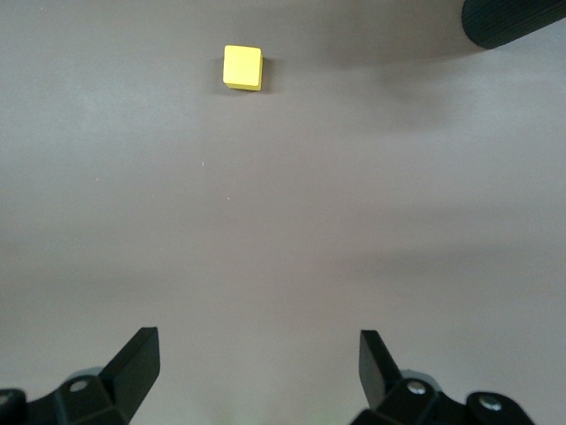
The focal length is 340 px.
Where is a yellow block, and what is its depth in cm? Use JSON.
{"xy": [242, 61], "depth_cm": 47.0}
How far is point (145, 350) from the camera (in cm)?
13.5
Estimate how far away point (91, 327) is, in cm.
60.6
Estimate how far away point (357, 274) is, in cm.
58.7
